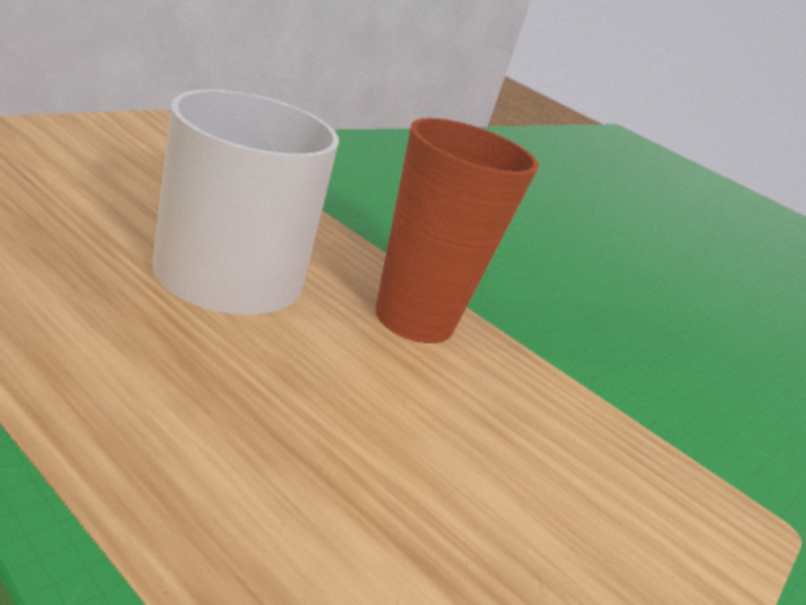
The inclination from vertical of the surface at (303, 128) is 0 deg.
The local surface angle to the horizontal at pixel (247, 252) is 90 deg.
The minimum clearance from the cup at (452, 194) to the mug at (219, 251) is 0.036 meters.
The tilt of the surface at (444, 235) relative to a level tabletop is 85 deg.
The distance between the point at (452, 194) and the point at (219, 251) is 0.122 meters.
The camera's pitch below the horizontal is 29 deg.
